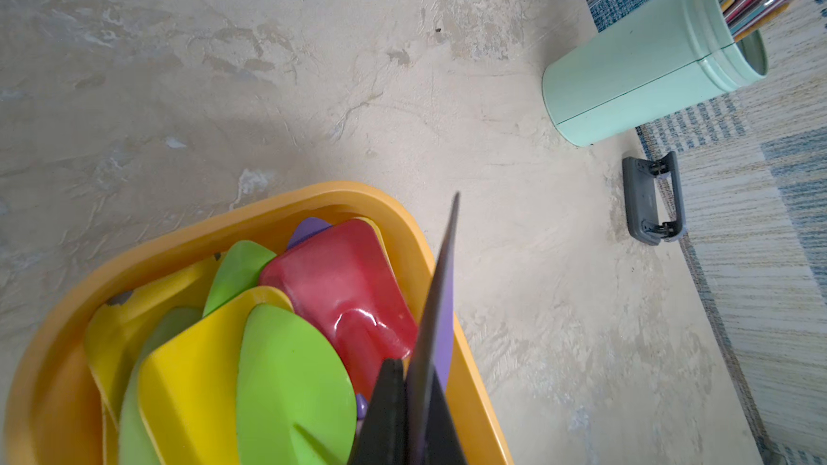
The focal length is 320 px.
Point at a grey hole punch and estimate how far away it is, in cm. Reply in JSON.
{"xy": [650, 231], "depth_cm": 39.3}
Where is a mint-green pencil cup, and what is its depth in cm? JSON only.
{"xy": [666, 60], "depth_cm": 27.4}
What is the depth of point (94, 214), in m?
0.161
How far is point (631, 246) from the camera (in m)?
0.397
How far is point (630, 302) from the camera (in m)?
0.372
